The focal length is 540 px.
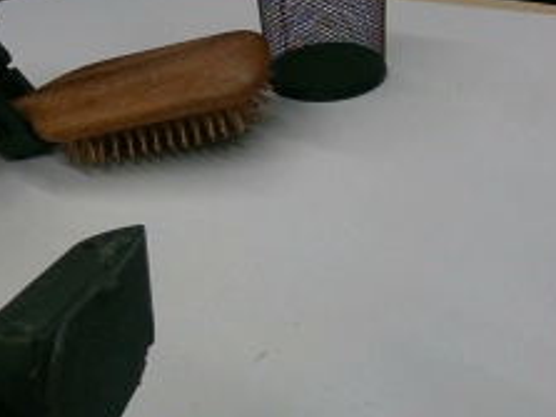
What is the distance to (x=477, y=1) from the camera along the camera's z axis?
512 mm

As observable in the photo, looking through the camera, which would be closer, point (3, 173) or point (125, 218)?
point (125, 218)

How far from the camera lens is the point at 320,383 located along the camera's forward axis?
0.598 ft

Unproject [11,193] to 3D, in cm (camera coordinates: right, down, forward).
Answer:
(-14.1, -0.8, 29.8)

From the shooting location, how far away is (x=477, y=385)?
174mm

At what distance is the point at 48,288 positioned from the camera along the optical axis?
0.074m

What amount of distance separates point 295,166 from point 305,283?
8.7 cm

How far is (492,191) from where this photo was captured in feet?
0.831

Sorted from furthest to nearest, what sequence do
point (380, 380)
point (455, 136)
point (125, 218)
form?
point (455, 136) > point (125, 218) > point (380, 380)

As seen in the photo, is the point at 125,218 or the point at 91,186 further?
the point at 91,186

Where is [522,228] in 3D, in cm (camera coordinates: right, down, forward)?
(10.7, 0.9, 23.1)

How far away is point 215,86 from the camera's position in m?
0.279

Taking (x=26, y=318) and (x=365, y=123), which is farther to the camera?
(x=365, y=123)

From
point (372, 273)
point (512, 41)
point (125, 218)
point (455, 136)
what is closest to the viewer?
point (372, 273)

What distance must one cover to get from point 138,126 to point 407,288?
164mm

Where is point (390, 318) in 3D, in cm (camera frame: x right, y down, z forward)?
(4.2, 4.1, 20.0)

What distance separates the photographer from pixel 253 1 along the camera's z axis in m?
0.516

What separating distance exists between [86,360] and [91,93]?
0.246 m

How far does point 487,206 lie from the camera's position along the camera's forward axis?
0.803 feet

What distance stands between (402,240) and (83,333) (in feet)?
0.595

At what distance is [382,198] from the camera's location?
0.258 meters

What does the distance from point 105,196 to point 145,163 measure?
3.2 centimetres

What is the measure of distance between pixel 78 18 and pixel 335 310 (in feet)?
1.445
